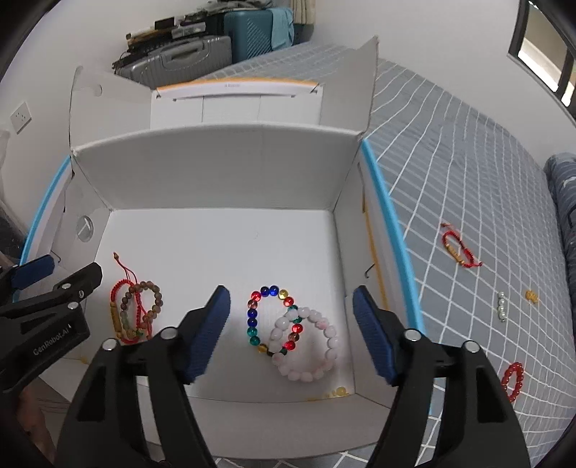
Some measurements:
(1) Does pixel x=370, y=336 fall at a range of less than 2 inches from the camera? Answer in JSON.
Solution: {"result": false}
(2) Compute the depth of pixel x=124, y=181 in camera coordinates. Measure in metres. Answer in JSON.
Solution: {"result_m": 0.206}
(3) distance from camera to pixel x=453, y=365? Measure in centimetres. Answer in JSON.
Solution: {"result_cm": 5.5}
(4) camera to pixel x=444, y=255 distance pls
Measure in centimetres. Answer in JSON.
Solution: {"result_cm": 27.2}
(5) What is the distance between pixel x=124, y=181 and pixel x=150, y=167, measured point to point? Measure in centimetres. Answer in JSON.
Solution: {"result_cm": 5.1}
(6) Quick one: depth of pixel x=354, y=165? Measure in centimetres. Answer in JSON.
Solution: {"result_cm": 20.6}
